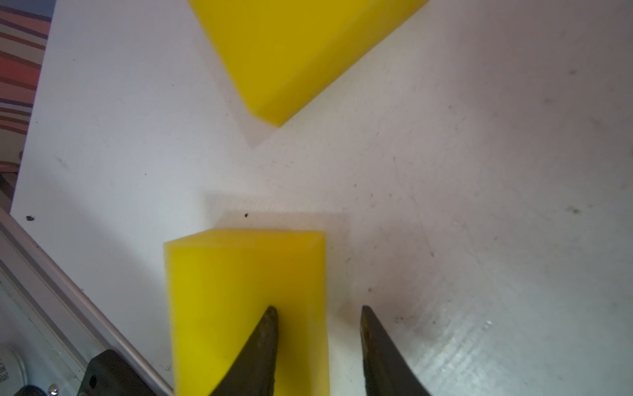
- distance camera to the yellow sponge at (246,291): 90 mm
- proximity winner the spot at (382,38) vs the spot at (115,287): the spot at (382,38)
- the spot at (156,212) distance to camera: 141 mm
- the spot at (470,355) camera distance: 96 mm
